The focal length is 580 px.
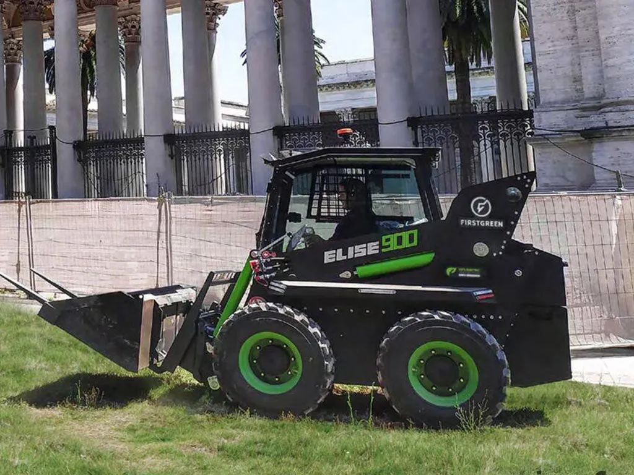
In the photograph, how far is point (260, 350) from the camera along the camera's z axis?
17.4 feet

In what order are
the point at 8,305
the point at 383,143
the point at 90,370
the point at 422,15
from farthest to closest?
1. the point at 422,15
2. the point at 383,143
3. the point at 8,305
4. the point at 90,370

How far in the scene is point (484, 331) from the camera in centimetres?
484

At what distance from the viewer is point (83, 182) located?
19844 mm

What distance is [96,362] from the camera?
7.02 metres

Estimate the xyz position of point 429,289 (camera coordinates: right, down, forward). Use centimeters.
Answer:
(98, 45, 504)

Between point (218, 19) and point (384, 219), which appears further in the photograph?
point (218, 19)

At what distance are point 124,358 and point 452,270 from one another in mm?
3244

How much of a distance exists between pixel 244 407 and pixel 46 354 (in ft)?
11.2

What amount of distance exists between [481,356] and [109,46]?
906 inches

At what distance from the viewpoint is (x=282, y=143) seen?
16406mm

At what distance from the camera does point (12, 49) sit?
2947 cm

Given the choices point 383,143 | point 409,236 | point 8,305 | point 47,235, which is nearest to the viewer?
point 409,236

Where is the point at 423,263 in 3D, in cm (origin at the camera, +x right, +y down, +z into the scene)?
(93, 23, 512)

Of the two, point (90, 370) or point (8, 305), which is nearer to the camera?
point (90, 370)

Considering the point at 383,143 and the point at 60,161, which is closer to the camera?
the point at 383,143

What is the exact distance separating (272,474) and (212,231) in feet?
22.5

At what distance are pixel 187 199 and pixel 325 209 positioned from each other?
18.5 feet

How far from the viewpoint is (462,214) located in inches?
198

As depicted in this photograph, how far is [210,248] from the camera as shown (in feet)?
34.3

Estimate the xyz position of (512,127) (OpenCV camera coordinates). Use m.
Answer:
(4.72, -2.66, 14.06)

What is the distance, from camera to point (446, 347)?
489cm

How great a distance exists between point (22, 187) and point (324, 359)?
66.6 feet
